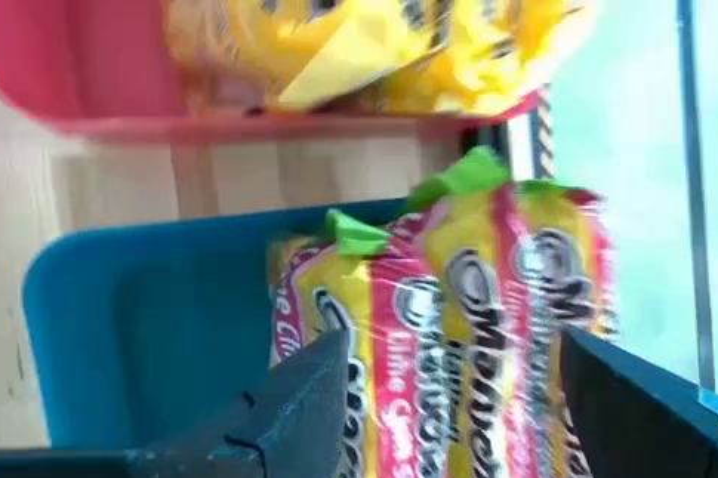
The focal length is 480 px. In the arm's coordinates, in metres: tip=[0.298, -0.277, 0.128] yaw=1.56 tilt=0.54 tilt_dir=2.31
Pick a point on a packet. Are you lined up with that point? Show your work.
Packet: pixel (359, 289)
Going straight down, the gripper lands at: (413, 333)
Offset right in the picture ≈ -0.015 m
Offset up in the picture ≈ 0.013 m
Picture right, in the arm's axes = (cos(yaw), sin(yaw)) = (cos(1.56), sin(1.56)) = (0.011, 1.000)
Picture up, in the arm's axes = (-sin(yaw), cos(yaw)) = (-1.000, 0.011)
Move = offset right · picture right + offset up · picture up = -0.015 · (0.011, 1.000) + 0.013 · (-1.000, 0.011) = (-0.013, -0.015) m
New position = tip + move = (0.298, -0.277) + (-0.013, -0.015) = (0.285, -0.292) m
Length of the move = √((-0.013)² + (-0.015)²) = 0.01985 m
Lined up (within 0.02 m)? 0.01985 < 0.02, so yes
